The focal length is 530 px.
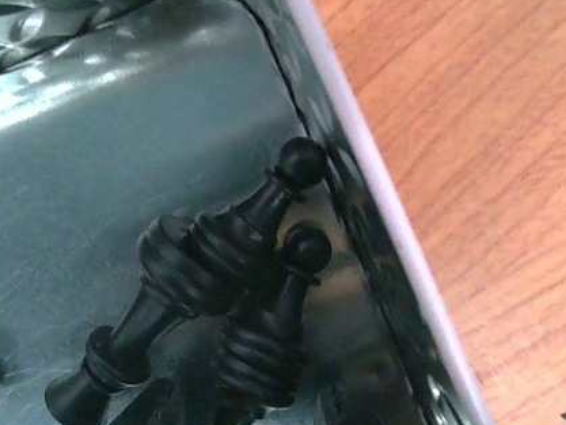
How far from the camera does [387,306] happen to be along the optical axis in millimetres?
88

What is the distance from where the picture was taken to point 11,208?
0.311 feet

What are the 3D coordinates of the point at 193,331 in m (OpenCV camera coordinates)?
(-0.016, 0.022, 0.096)

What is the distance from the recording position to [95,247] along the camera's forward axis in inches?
3.77

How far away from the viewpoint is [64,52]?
0.300 ft

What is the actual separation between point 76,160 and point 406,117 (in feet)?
0.199

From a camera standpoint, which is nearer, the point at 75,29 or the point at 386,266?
the point at 386,266

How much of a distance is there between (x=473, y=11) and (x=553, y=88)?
2.0 centimetres

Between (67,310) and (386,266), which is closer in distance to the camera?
(386,266)

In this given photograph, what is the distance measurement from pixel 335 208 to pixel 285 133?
0.016 m

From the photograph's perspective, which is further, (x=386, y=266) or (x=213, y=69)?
(x=213, y=69)

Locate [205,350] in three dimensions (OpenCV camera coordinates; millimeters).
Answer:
(-14, 25, 96)

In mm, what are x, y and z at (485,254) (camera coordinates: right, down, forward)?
(37, 8, 100)

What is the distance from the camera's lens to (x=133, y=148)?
95 mm

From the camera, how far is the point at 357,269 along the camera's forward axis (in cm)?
9.8

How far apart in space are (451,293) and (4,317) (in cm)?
8.4

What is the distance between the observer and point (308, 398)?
0.099 meters

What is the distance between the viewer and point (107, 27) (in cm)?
9.1

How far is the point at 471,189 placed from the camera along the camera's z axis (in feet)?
0.327

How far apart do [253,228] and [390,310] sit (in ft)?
0.089
